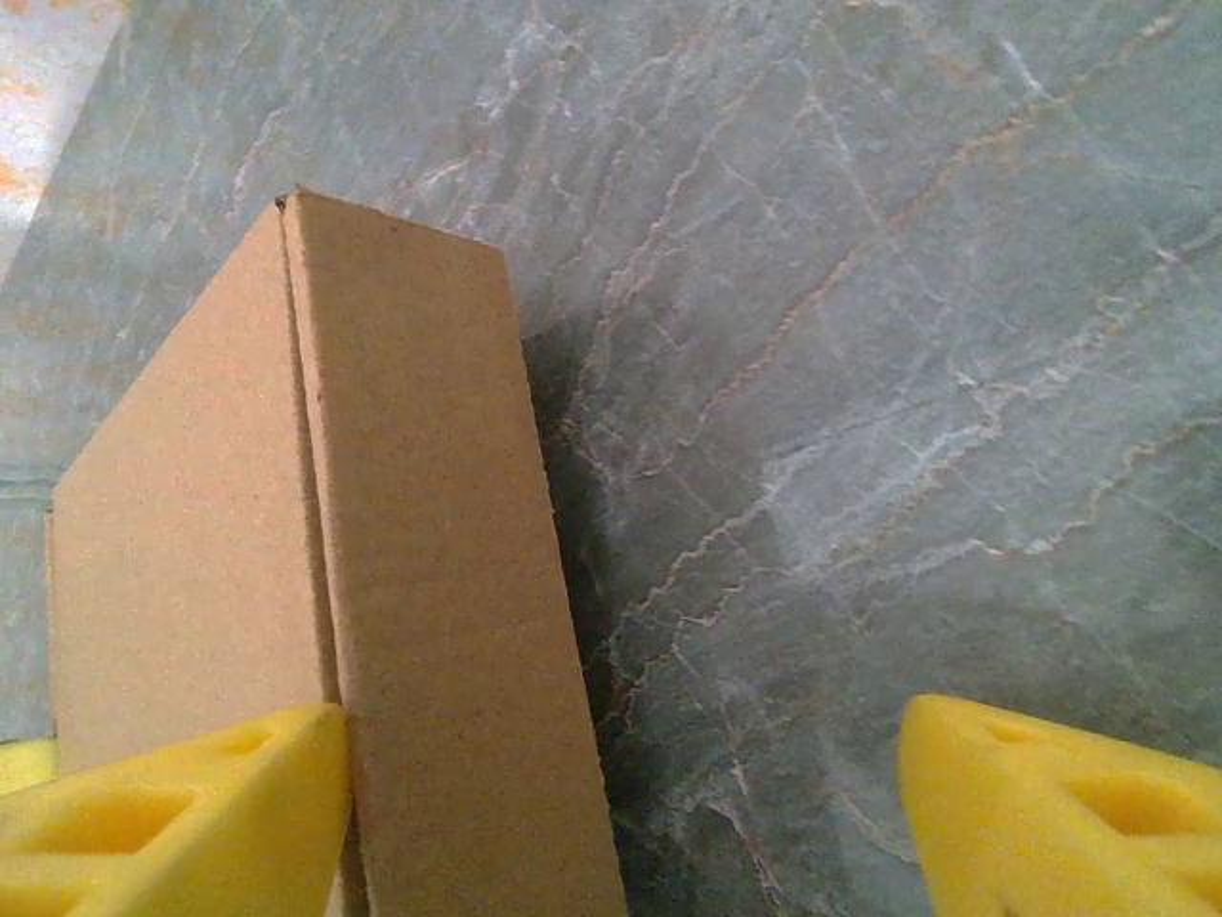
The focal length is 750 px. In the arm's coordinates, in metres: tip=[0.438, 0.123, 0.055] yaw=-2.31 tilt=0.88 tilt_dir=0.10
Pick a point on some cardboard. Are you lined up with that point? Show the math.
Cardboard: pixel (302, 516)
Spot straight below the gripper: (769, 685)
Error right in the image ≈ -0.033 m
Error up in the image ≈ 0.027 m
Image right, in the arm's axes = (cos(yaw), sin(yaw)) = (cos(-2.31), sin(-2.31)) = (-0.674, -0.739)
Image up, in the arm's axes = (-sin(yaw), cos(yaw)) = (0.739, -0.674)
Move = error right · image right + error up · image up = -0.033 · (-0.674, -0.739) + 0.027 · (0.739, -0.674) = (0.042, 0.006) m
Target = tip + move = (0.438, 0.123) + (0.042, 0.006) = (0.480, 0.129) m
Length of the move = √(0.042² + 0.006²) = 0.042 m
Lined up (within 0.02 m)? 0.042 ≥ 0.02, so no
